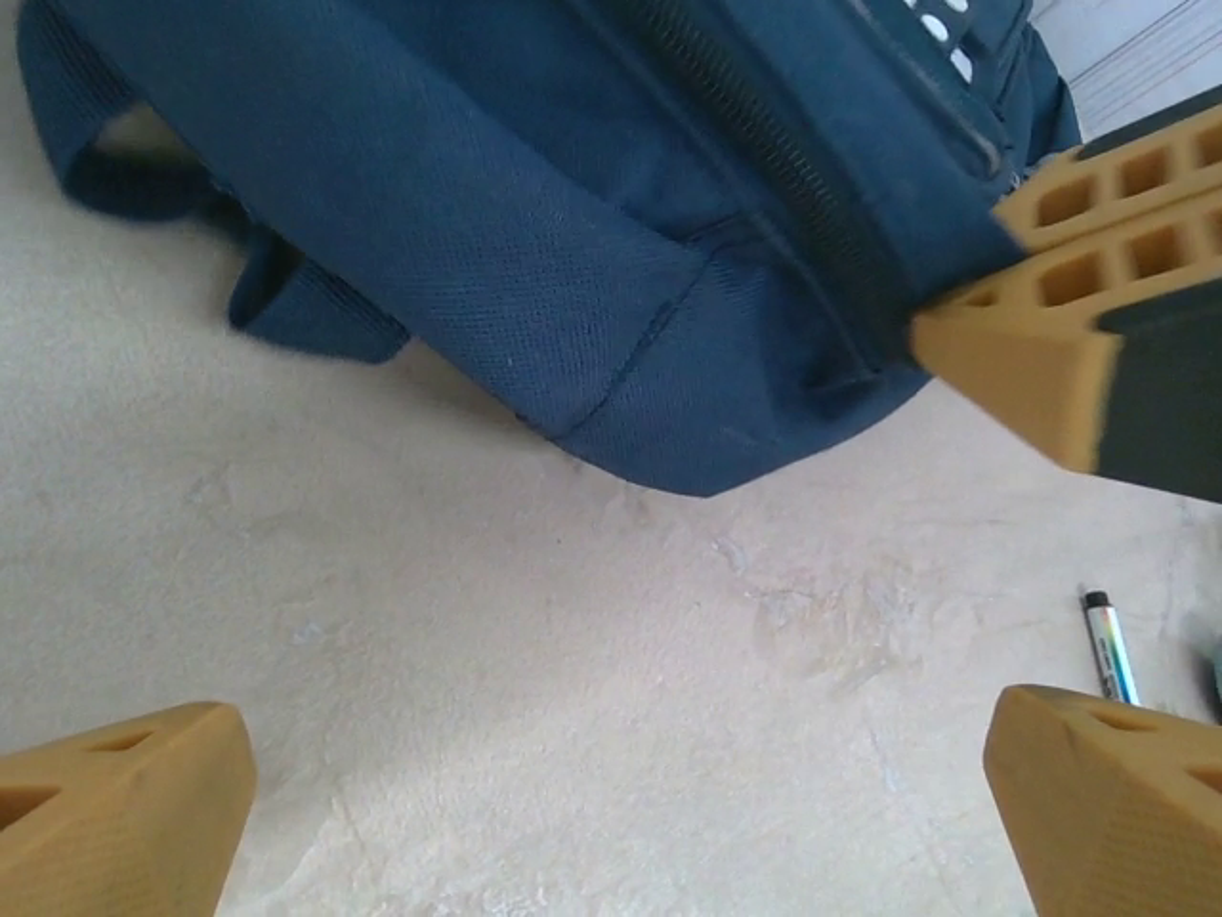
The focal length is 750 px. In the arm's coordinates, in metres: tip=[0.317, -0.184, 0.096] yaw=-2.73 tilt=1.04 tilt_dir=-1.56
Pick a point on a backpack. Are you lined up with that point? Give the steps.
Backpack: pixel (673, 220)
Spot straight below the gripper: (397, 772)
Gap right in the image ≈ 0.009 m
Gap up in the image ≈ 0.086 m
Image right, in the arm's axes = (cos(yaw), sin(yaw)) = (cos(-2.73), sin(-2.73)) = (-0.916, -0.400)
Image up, in the arm's axes = (-sin(yaw), cos(yaw)) = (0.400, -0.916)
Move = gap right * image right + gap up * image up = 0.009 * (-0.916, -0.400) + 0.086 * (0.400, -0.916) = (0.026, -0.082) m
Target = tip + move = (0.317, -0.184) + (0.026, -0.082) = (0.343, -0.266) m
Length of the move = sqrt(0.026^2 + (-0.082)^2) = 0.086 m
Lined up (within 0.02 m)? 0.086 >= 0.02, so no
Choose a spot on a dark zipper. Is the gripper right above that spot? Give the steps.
Dark zipper: pixel (846, 249)
Spot straight below the gripper: (397, 772)
Gap right in the image ≈ 0.033 m
Gap up in the image ≈ 0.077 m
Image right, in the arm's axes = (cos(yaw), sin(yaw)) = (cos(-2.73), sin(-2.73)) = (-0.916, -0.400)
Image up, in the arm's axes = (-sin(yaw), cos(yaw)) = (0.400, -0.916)
Move = gap right * image right + gap up * image up = 0.033 * (-0.916, -0.400) + 0.077 * (0.400, -0.916) = (0.001, -0.084) m
Target = tip + move = (0.317, -0.184) + (0.001, -0.084) = (0.318, -0.268) m
Length of the move = sqrt(0.001^2 + (-0.084)^2) = 0.084 m
Lined up (within 0.02 m)? 0.084 >= 0.02, so no
